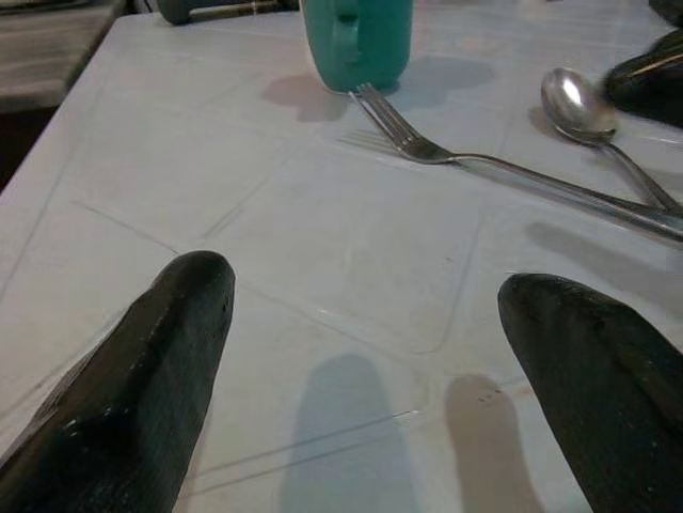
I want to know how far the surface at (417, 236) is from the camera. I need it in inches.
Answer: 7.3 in
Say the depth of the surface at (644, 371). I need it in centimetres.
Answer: 6.1 cm
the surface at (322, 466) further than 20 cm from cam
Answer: No
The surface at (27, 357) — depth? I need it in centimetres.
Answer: 14.5 cm
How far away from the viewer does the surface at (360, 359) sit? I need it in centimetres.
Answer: 13.9 cm
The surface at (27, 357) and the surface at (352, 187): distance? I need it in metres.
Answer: 0.152 m
